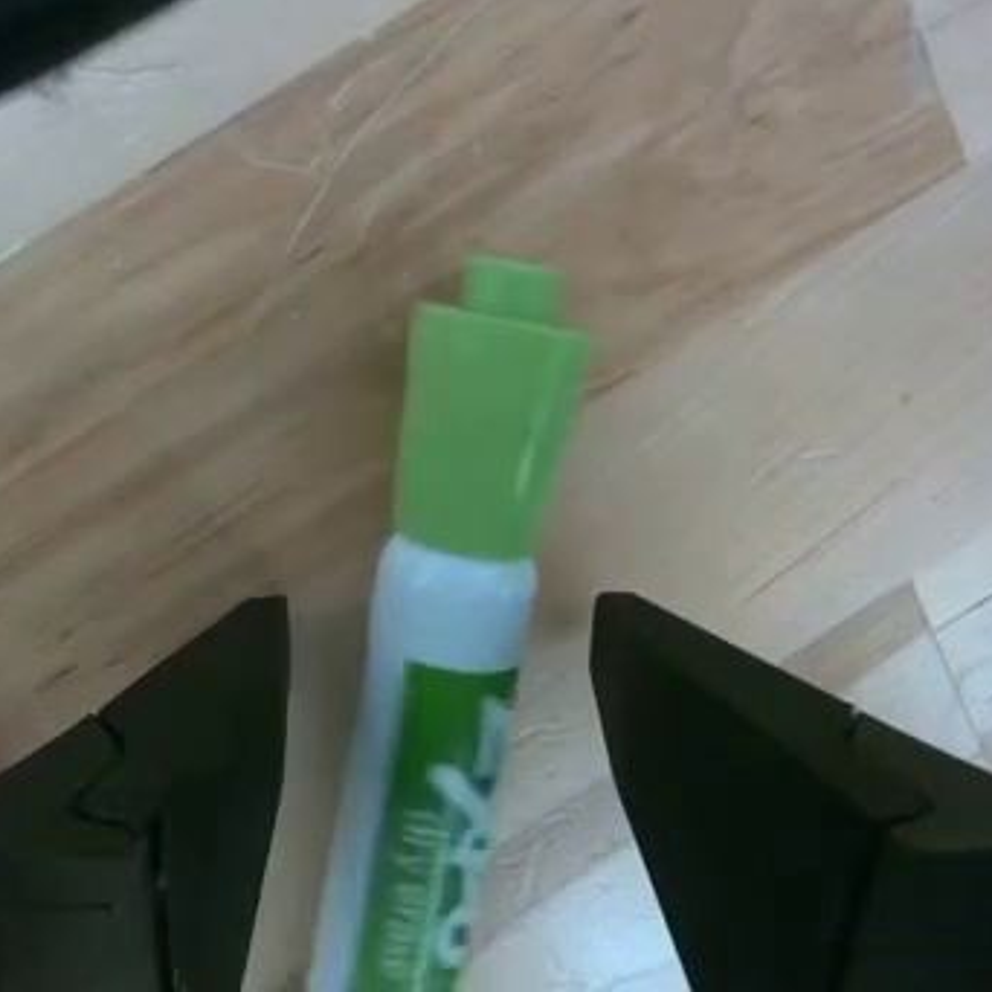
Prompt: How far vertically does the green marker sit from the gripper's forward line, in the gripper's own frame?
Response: 14 mm up in the tool frame.

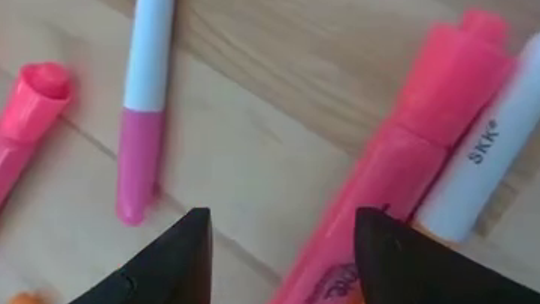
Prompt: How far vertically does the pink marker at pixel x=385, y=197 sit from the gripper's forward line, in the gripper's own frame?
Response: 3 mm up in the tool frame.

